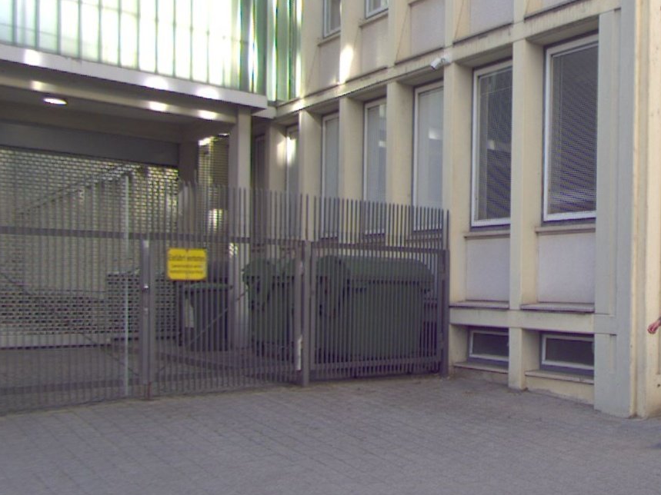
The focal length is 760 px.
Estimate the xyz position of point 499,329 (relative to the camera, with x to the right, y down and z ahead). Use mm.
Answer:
(2136, 995, 9487)

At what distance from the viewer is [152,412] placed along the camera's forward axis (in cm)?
719

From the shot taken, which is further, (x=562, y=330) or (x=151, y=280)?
(x=562, y=330)

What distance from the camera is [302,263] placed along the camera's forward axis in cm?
870

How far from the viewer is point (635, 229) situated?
7443 mm

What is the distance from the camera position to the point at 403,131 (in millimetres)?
11098

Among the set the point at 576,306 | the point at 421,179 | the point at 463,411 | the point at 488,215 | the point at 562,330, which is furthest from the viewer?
the point at 488,215

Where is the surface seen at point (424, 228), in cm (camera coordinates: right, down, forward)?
(119, -24, 961)

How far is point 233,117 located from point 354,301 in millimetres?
5411

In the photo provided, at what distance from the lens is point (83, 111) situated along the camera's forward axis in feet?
48.1

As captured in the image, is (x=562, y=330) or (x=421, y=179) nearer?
(x=562, y=330)

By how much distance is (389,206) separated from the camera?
1094cm

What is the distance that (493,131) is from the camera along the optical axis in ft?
39.4

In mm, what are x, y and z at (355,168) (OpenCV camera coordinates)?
(433, -1183, 12206)

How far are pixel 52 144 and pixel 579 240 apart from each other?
392 inches

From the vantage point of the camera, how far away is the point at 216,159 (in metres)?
16.5

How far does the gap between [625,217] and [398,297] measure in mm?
3053

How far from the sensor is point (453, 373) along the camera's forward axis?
9.71m

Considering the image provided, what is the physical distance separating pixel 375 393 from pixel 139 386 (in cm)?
233

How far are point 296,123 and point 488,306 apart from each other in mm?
6052

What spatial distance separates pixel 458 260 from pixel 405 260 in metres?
0.74

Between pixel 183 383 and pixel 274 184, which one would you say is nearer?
pixel 183 383

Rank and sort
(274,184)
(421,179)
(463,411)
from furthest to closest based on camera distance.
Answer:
(274,184)
(421,179)
(463,411)
